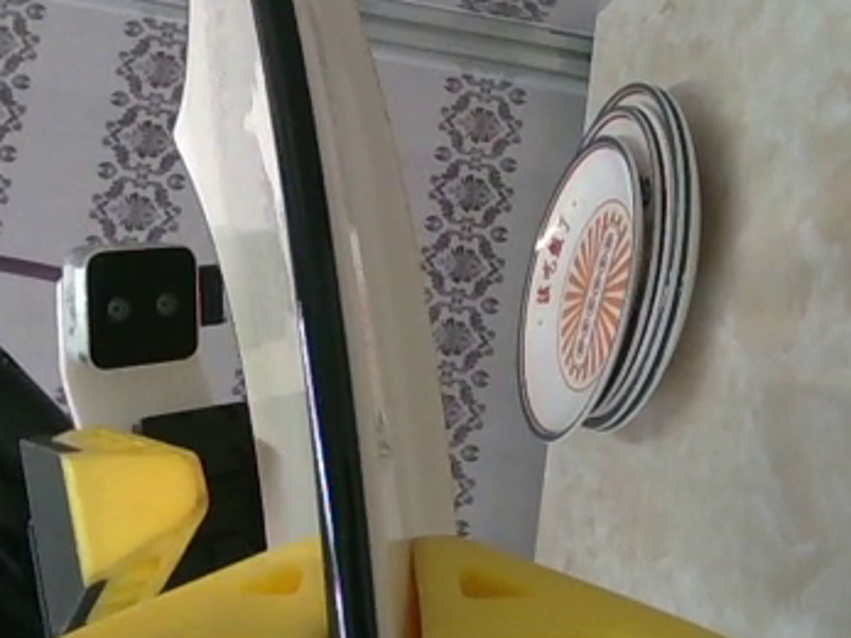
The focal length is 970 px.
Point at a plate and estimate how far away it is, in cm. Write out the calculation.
Position in the image: (584, 276)
Opposite edges: (553, 441), (613, 140)
Span in pixels = sqrt((613 - 553)^2 + (441 - 140)^2) = 307 px
Physical span: about 17.5 cm
Depth = focal length * physical span / span in pixels = 970 * 17.5 / 307 = 55.3 cm
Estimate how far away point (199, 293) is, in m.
0.35
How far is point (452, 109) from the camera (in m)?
0.80
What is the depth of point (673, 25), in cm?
59.2
